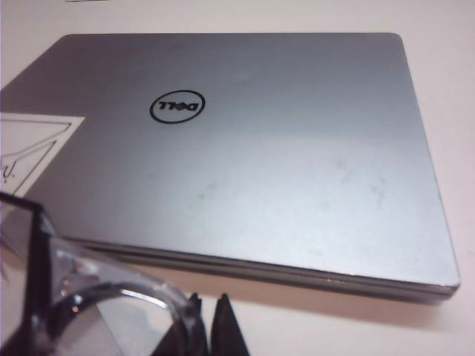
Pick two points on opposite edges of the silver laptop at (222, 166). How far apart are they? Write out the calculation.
True size ≈ 22.5 cm
Opposite edges: (48, 166), (432, 166)
Apparent size = 432 − 48 = 384 px
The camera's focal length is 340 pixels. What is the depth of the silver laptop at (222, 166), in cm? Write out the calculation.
Depth = focal length × true size ÷ apparent size = 340 × 22.5 ÷ 384 = 19.9 cm
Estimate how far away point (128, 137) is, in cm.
22.4
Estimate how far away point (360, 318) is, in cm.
15.3
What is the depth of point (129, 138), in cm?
22.3
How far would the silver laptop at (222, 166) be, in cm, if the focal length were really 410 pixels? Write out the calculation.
Depth = focal length × true size ÷ apparent size = 410 × 22.5 ÷ 384 = 24.0 cm
